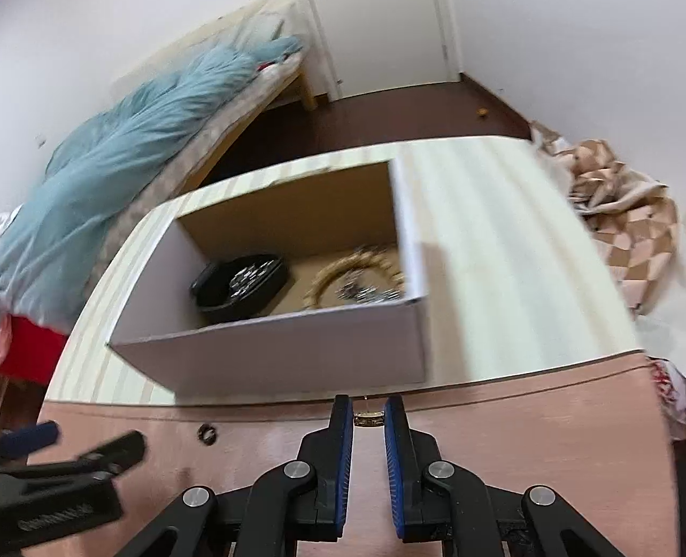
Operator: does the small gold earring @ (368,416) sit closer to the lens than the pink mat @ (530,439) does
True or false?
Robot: False
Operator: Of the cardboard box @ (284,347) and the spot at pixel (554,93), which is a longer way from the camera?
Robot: The spot at pixel (554,93)
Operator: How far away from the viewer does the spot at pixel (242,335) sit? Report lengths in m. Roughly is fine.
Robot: 0.14 m
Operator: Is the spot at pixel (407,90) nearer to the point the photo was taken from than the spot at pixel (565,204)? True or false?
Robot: False
